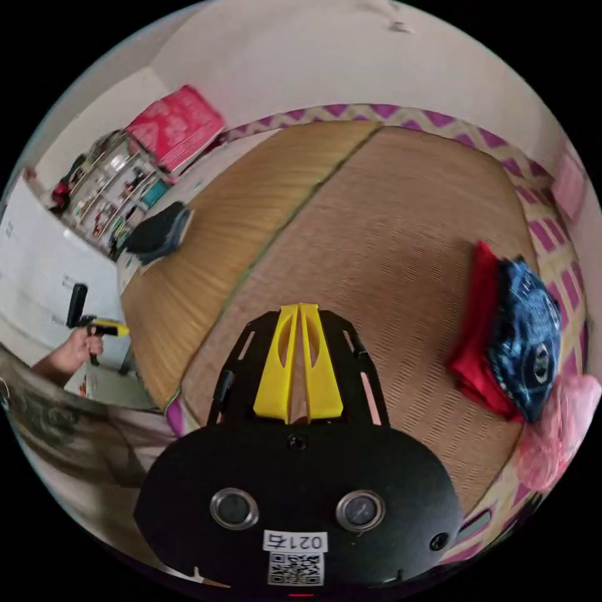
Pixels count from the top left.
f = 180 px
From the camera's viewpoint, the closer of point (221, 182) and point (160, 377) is point (160, 377).
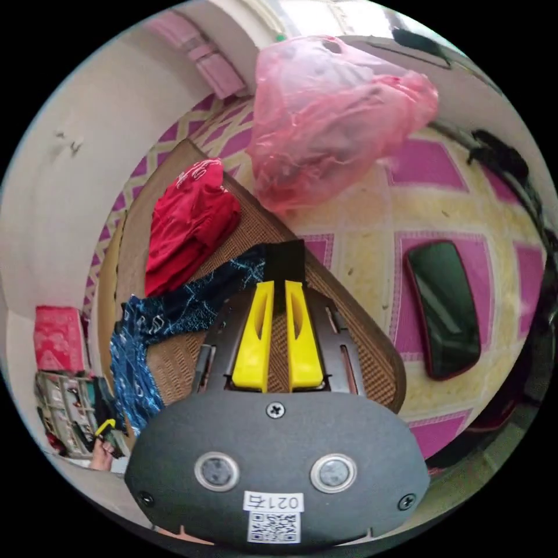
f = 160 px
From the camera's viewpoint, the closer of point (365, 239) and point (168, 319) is point (365, 239).
